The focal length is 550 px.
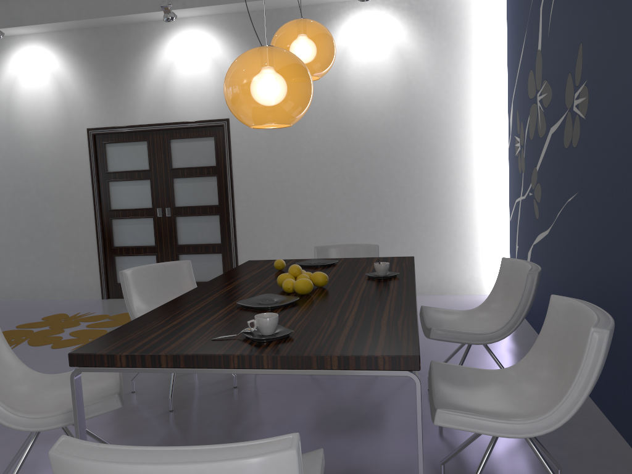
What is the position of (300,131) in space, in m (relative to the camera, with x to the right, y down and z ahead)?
(-0.17, -1.17, 6.07)

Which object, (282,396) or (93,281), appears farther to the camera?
(93,281)

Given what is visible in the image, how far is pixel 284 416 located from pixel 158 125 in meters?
4.31

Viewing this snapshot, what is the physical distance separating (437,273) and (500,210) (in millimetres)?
937

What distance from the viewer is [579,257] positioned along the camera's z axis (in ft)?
10.6

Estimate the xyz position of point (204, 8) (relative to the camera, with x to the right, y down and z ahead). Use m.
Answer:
(-1.19, -2.44, 5.84)

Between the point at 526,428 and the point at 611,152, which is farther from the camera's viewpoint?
the point at 611,152

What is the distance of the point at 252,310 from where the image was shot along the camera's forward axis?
2252 mm

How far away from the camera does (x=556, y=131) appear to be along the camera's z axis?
366 cm

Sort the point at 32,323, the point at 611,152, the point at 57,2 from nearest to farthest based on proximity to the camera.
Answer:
the point at 611,152 < the point at 32,323 < the point at 57,2

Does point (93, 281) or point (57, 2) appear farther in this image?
point (93, 281)

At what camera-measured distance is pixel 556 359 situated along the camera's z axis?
2.08 metres

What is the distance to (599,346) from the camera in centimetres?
172

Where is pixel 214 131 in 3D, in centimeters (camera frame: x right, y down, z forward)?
(-116, -120, 625)

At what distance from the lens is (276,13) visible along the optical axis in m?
5.97

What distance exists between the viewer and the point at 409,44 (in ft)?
18.9

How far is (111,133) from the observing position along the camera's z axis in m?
6.43

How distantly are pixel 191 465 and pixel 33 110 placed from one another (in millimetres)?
6706

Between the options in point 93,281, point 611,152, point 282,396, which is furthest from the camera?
point 93,281

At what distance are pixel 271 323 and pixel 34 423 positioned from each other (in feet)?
3.25

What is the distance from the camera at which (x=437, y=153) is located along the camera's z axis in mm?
5843

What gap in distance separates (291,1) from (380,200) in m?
2.31

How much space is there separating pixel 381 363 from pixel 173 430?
70.5 inches
